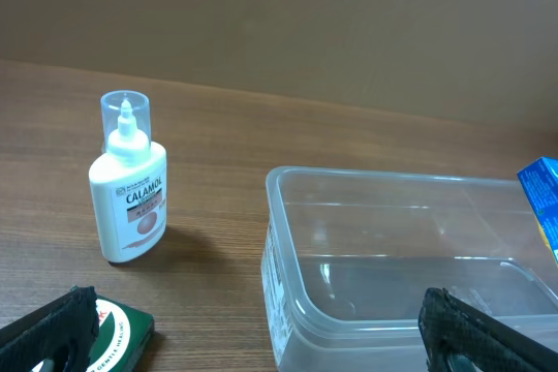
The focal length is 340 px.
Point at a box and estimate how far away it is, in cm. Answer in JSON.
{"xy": [380, 236], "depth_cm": 30.0}
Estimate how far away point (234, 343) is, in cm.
24.3
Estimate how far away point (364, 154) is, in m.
0.486
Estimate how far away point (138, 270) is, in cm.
27.9
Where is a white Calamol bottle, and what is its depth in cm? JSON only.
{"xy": [128, 171], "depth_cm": 22.9}
